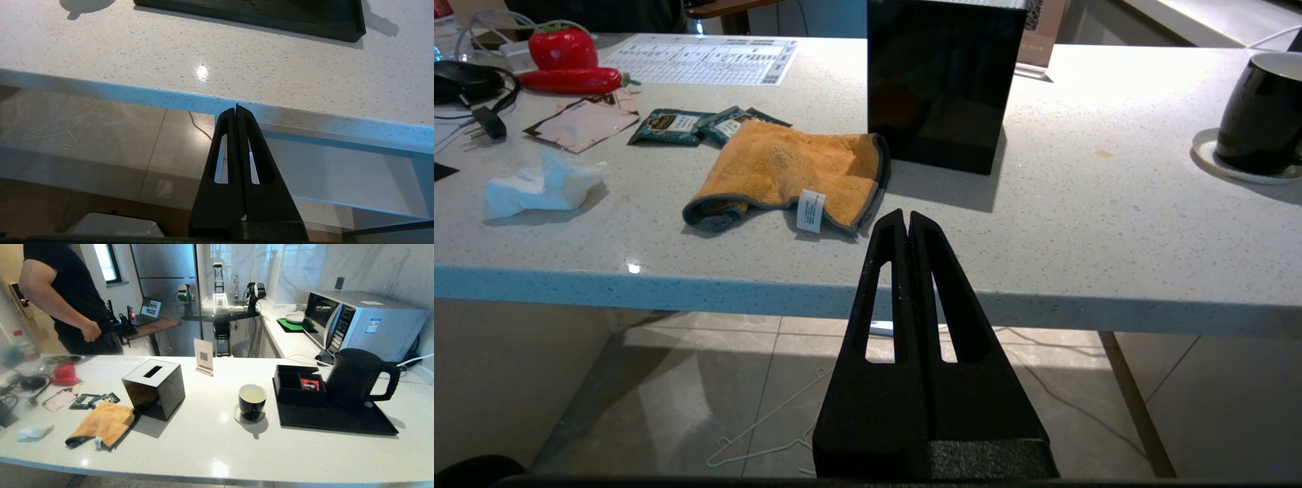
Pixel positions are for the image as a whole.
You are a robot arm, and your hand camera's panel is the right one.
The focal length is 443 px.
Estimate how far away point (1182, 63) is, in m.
0.657
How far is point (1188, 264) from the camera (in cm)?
34.6
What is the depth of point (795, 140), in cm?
45.0
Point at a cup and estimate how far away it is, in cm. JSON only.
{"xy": [1257, 113], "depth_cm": 41.6}
